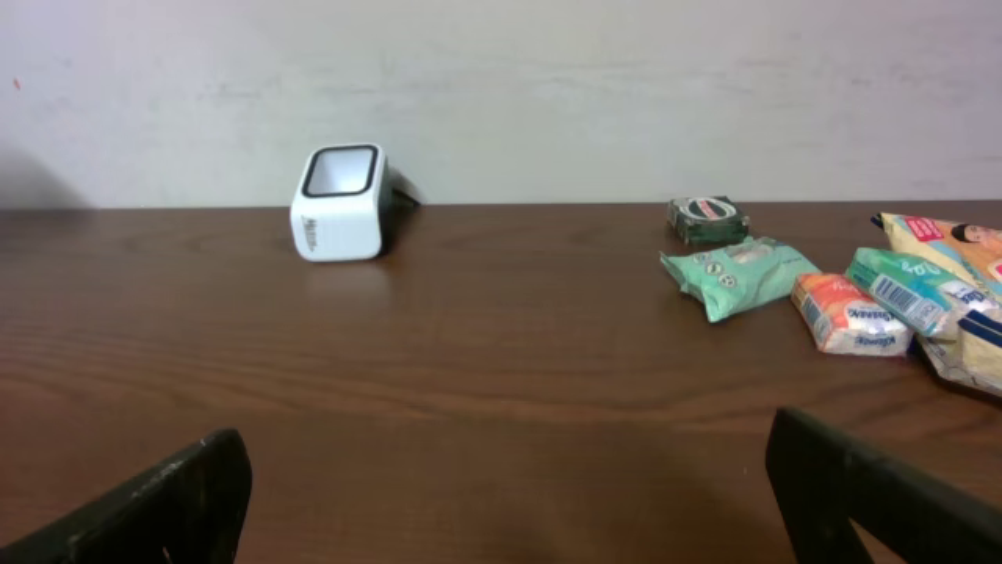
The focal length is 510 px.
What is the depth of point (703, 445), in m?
0.299
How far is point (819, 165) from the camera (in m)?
0.556
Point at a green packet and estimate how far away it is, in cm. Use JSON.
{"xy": [742, 274], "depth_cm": 39.5}
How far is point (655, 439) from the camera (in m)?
0.304
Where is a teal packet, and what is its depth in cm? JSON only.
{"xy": [910, 284], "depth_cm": 33.5}
